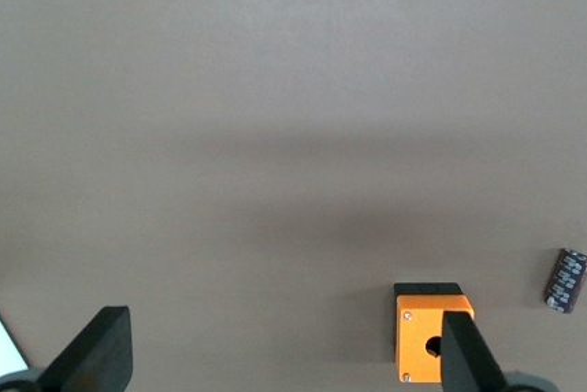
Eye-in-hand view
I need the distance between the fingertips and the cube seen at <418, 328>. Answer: 390 mm
